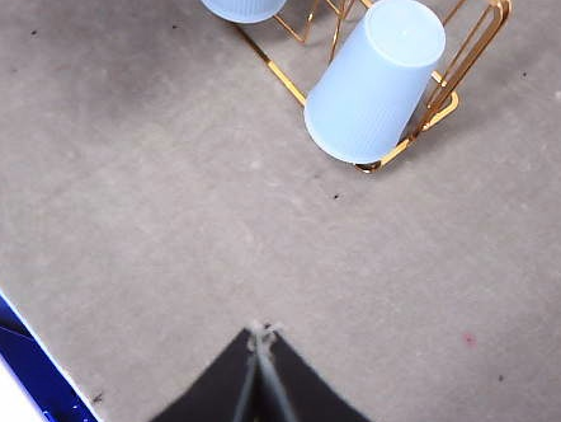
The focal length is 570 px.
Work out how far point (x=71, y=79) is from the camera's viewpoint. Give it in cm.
49.0 cm
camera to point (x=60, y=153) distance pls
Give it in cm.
46.5 cm
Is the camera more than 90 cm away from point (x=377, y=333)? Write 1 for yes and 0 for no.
0
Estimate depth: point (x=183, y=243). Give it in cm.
45.5 cm
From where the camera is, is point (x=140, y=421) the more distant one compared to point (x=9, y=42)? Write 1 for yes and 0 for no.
0
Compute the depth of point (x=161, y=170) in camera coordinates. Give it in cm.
47.5 cm
